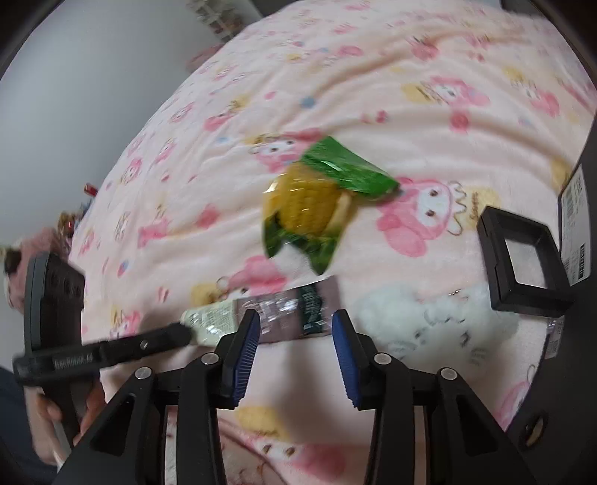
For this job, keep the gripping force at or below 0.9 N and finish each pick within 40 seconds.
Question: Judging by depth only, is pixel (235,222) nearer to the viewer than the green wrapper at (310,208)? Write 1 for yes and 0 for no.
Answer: 0

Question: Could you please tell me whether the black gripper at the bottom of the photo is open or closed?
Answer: The gripper is open, with a gap between its jaws.

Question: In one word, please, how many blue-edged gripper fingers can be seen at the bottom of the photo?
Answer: Two

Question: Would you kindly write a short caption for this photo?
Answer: A black gripper reaches towards small wrapped items and a fluffy white object on a pink cartoon-print cloth.

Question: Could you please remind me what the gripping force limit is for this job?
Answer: 0.9 N

